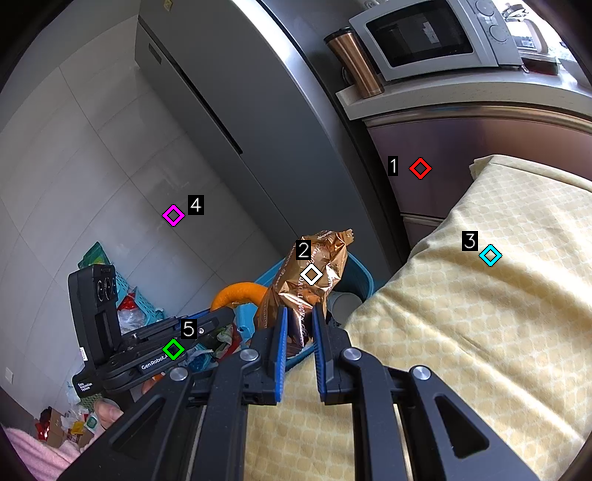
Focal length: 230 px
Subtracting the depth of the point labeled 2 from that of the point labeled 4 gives 104 cm.
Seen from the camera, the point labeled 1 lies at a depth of 49 cm.
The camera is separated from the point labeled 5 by 15 cm.
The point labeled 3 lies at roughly 13 cm from the camera.
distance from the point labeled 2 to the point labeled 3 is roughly 14 cm
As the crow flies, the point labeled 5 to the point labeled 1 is 62 cm.
